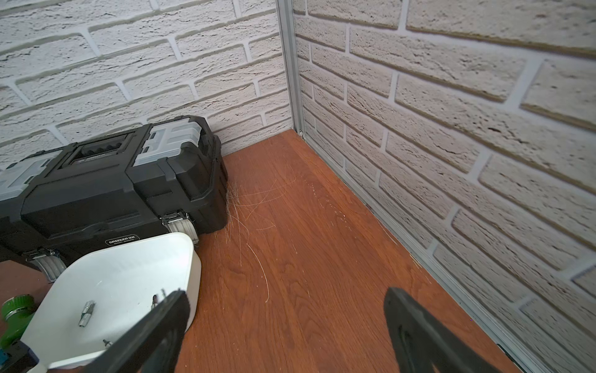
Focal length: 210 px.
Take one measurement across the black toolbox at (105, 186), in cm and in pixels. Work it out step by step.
True size ~ 22.2 cm
Edge pixels: (93, 139), (121, 243)
Size in the image = sqrt((121 - 93)**2 + (243 - 139)**2) = 108 px
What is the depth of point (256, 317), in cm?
33.1
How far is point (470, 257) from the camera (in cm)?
31.2
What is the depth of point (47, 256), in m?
0.380
